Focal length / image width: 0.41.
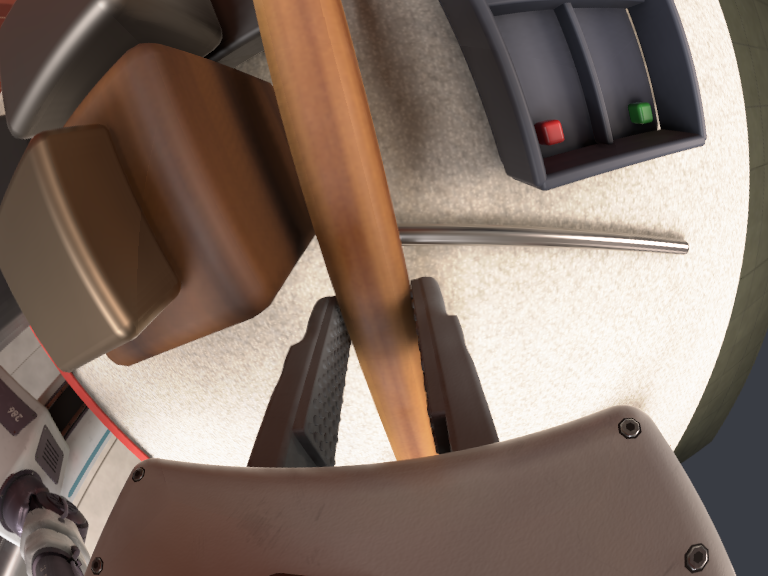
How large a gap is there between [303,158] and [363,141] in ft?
0.065

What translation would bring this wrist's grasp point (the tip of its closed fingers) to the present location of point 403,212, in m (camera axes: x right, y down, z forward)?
(0.014, -0.051, 0.052)

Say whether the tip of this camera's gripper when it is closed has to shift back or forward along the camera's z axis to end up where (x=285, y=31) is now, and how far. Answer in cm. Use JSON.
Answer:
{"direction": "back", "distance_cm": 7.5}

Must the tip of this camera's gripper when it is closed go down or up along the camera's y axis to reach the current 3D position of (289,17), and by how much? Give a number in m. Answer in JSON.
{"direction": "up", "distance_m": 0.087}

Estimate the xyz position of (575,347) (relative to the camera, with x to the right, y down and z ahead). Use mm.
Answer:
(177, 55, 250)

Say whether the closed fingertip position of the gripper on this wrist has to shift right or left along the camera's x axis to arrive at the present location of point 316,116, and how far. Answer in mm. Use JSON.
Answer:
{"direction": "left", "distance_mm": 19}

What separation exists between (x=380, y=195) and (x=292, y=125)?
1.47 inches

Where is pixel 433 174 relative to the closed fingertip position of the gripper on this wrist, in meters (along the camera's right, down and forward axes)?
(0.033, -0.074, 0.040)

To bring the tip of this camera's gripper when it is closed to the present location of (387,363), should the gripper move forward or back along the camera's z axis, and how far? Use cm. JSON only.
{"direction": "back", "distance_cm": 1.9}

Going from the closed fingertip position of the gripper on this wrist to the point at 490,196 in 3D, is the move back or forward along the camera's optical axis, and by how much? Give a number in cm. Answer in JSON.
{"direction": "forward", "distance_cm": 4.6}

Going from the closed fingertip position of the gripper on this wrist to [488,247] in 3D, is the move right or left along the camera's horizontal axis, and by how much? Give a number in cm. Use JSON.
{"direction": "right", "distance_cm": 7.4}

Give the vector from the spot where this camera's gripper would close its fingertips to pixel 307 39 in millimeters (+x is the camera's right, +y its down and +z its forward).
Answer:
(-21, -79, -73)

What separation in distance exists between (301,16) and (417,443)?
19.1cm

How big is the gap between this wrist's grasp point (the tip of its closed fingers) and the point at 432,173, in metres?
0.090

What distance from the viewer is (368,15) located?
0.139 meters

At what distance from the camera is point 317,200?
98mm

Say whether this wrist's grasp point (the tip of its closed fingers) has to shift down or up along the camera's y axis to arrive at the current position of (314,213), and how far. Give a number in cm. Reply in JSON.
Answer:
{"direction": "up", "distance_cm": 2.8}

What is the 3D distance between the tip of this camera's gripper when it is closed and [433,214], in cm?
8.0

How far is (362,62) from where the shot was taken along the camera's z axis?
0.154 metres

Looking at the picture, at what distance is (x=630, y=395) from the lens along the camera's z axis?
0.950ft
